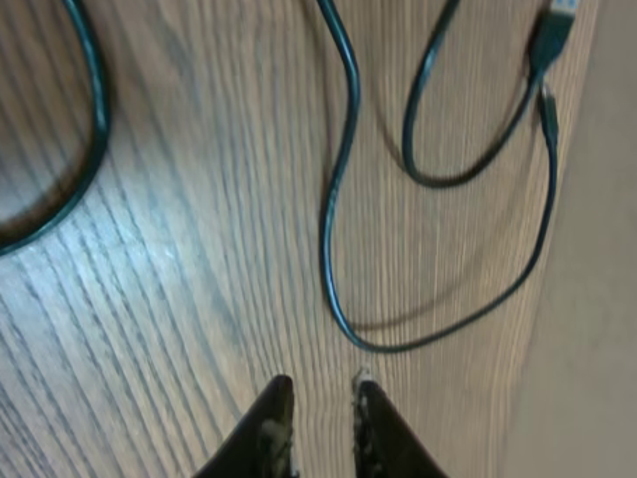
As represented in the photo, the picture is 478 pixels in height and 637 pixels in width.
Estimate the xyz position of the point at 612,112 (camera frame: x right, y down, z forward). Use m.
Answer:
(0.188, -0.080, 0.283)

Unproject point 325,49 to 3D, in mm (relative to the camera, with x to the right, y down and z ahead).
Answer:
(3, -73, 175)

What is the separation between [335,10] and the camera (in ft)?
0.54

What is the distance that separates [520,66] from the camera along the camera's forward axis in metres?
0.24

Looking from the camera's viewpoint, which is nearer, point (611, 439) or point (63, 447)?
point (63, 447)

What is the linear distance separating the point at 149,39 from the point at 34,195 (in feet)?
0.19

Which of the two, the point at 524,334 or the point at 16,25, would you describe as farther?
the point at 524,334

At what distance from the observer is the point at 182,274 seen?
17.6 cm

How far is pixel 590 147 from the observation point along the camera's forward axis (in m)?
0.30

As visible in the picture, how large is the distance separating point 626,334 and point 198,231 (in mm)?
317

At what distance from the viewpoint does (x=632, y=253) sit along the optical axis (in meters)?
0.30

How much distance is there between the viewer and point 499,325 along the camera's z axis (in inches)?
13.70

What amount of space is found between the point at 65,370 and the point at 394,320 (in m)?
0.17

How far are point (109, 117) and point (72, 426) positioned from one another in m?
0.12

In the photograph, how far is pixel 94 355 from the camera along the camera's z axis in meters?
0.17

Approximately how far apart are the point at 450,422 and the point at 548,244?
16.1 cm

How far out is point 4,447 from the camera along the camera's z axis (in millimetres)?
162

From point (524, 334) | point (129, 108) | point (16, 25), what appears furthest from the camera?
point (524, 334)

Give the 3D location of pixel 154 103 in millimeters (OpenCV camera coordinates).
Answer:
(-53, -44, 148)

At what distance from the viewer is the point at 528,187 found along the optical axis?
0.30m

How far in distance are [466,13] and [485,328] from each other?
0.22m

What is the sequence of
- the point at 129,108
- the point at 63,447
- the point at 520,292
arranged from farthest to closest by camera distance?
1. the point at 520,292
2. the point at 63,447
3. the point at 129,108

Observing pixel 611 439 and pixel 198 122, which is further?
pixel 611 439
